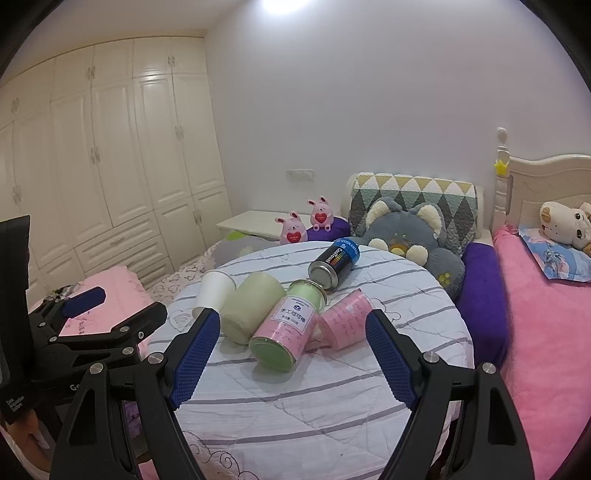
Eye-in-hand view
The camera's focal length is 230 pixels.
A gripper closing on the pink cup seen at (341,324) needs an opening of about 7.4 cm.
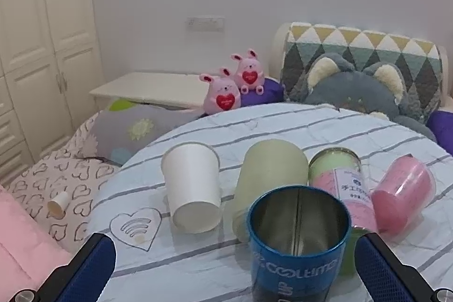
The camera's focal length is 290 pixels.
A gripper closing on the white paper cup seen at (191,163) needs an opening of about 5.7 cm.
